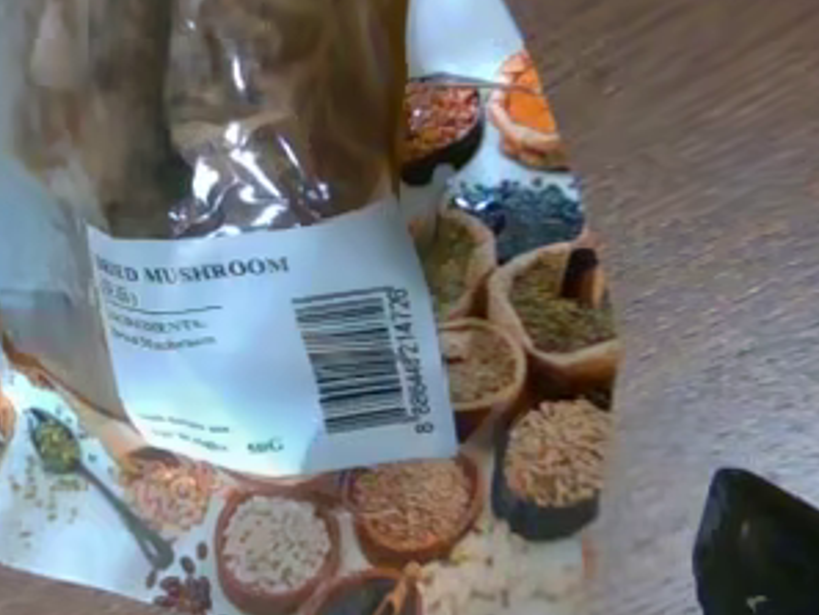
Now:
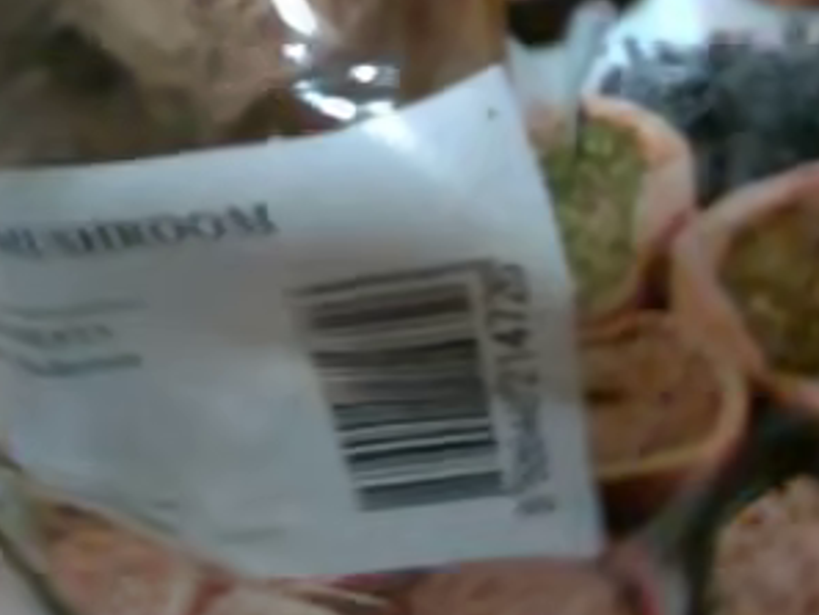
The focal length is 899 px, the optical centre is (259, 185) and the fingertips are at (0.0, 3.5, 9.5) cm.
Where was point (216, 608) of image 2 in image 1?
[240, 509]
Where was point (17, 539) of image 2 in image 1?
[107, 482]
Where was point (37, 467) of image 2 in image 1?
[137, 417]
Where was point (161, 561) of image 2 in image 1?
[203, 484]
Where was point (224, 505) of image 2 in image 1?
[255, 428]
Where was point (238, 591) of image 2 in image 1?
[254, 497]
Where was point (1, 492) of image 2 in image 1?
[97, 449]
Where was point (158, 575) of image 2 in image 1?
[201, 494]
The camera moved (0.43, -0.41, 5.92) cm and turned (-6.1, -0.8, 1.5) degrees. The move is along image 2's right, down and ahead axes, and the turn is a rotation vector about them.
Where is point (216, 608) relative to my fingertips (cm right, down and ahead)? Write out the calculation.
Match in image 1: (240, 509)
Lens distortion: small
Without the rotation = (240, 509) rotated by (6.1, 0.8, -1.5) degrees = (260, 405)
Shift in y = 405 − 608 = -203 px
Pixels from centre = 405 − 185 = 220 px
Depth = (focal length × move down − pixels from centre × move ahead) / shift = (899 × (-0.41) − 220 × 5.92) / (-203) = (-368.59 − 1302.4) / (-203) = -1670.99 / (-203) = 8.2 cm
Right of the camera = (x − centre x) × depth / focal length = (216 − 259) × 8.2 / 899 = -0.4 cm
Down from the camera = (y − centre y) × depth / focal length = (608 − 185) × 8.2 / 899 = 3.9 cm
Offset = (right, down, depth) − fingertips = (-0.4, 3.9, 8.2) − (0.0, 3.5, 9.5) = (-0.4, 0.4, -1.3) cm
Would the fingertips close on that exact spot? yes
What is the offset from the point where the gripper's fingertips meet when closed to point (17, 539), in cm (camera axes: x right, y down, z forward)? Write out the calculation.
Match in image 1: (107, 482)
Lens distortion: small
Without the rotation = (107, 482) rotated by (6.1, 0.8, -1.5) degrees = (130, 382)
Shift in y = 382 − 539 = -157 px
Pixels from centre = 382 − 185 = 197 px
Depth = (focal length × move down − pixels from centre × move ahead) / shift = (899 × (-0.41) − 197 × 5.92) / (-157) = (-368.59 − 1166.24) / (-157) = -1534.83 / (-157) = 9.8 cm
Right of the camera = (x − centre x) × depth / focal length = (17 − 259) × 9.8 / 899 = -2.6 cm
Down from the camera = (y − centre y) × depth / focal length = (539 − 185) × 9.8 / 899 = 3.9 cm
Offset = (right, down, depth) − fingertips = (-2.6, 3.9, 9.8) − (0.0, 3.5, 9.5) = (-2.6, 0.4, 0.3) cm
Would the fingertips close on that exact spot? maybe
